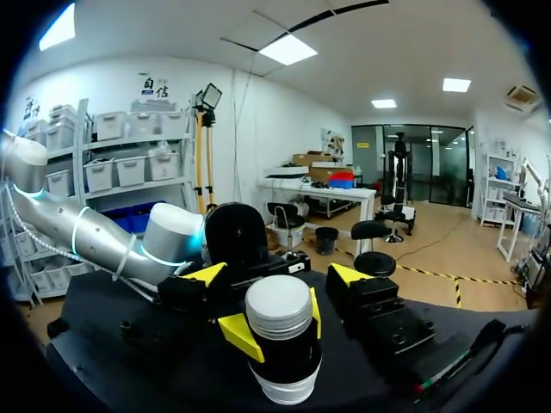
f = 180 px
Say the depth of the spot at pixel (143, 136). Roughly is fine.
Roughly 120 cm.
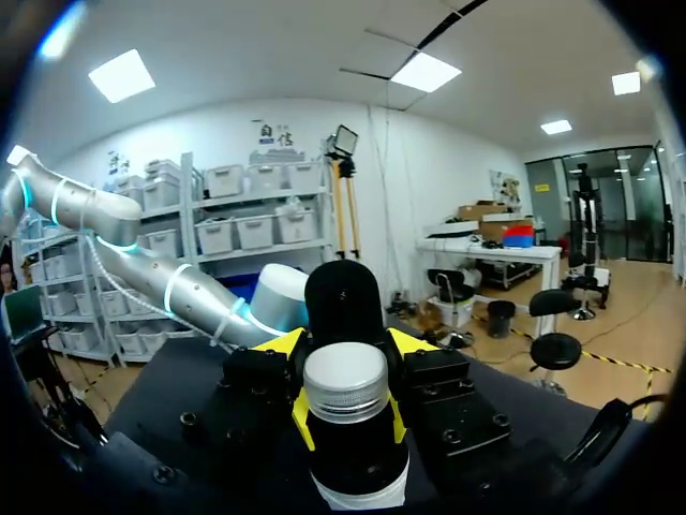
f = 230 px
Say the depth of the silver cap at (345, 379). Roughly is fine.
Roughly 8 cm.
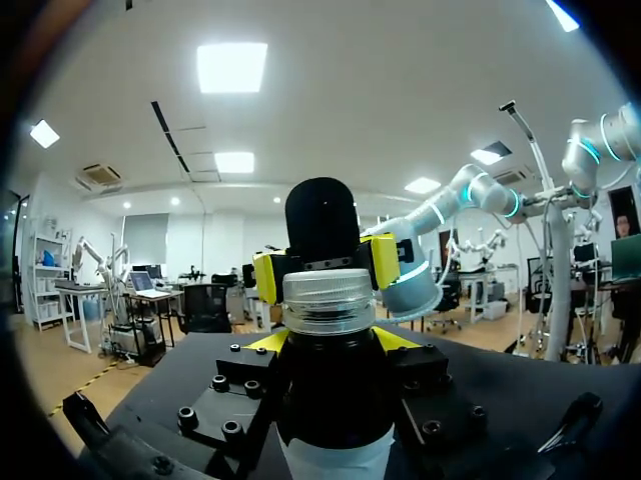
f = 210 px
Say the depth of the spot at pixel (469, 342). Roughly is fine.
Roughly 204 cm.
